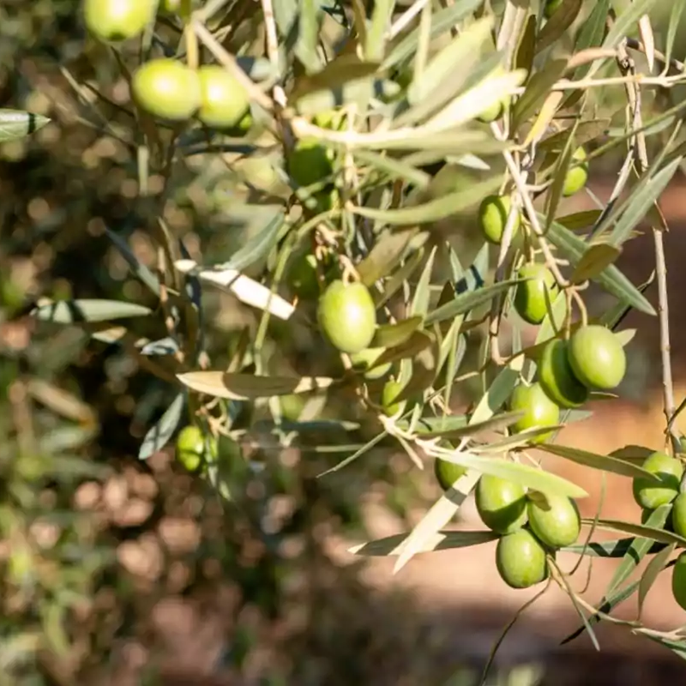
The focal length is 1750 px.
The width across the small green fruit located at x=347, y=315 works out to 1.7 centimeters.
The segment joining the small green fruit located at x=347, y=315 and the narrow green leaf located at x=430, y=206 has a length of 4.2 centimeters.
The image puts the narrow green leaf located at x=430, y=206 at a depth of 52.9 centimeters.
